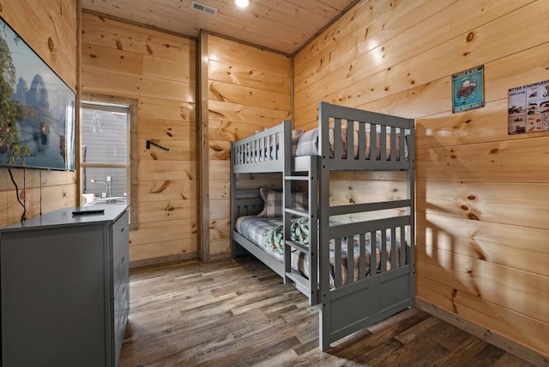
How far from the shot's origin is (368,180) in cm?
228

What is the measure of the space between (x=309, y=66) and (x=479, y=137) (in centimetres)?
218

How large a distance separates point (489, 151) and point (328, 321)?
1444 mm

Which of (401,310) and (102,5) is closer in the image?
(401,310)

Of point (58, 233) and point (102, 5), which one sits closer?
point (58, 233)

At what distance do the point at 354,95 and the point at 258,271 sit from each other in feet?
6.84

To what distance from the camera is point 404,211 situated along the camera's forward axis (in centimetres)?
195

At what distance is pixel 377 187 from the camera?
2.19m

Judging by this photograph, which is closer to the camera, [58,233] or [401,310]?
[58,233]

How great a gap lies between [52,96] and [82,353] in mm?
1372

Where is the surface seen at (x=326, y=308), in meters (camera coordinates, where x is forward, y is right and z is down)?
(1.46, 0.32, 0.76)

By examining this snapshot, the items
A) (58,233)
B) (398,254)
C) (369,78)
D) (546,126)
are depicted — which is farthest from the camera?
(369,78)

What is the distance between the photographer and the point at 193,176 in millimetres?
2969

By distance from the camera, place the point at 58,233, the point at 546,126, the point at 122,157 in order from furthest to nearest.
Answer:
the point at 122,157, the point at 546,126, the point at 58,233

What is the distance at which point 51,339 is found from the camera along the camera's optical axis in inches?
41.8

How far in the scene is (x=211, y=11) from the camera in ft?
8.24

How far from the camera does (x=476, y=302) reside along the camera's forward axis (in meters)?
1.56

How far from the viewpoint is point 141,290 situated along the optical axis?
7.12ft

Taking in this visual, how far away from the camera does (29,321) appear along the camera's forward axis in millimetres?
1022

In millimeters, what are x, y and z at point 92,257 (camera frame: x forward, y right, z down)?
(1123, -854, 346)

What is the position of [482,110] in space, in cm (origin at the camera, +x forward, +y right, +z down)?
(151, 131, -46)

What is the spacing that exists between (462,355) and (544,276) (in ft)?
2.05

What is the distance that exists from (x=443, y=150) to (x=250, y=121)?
218 centimetres
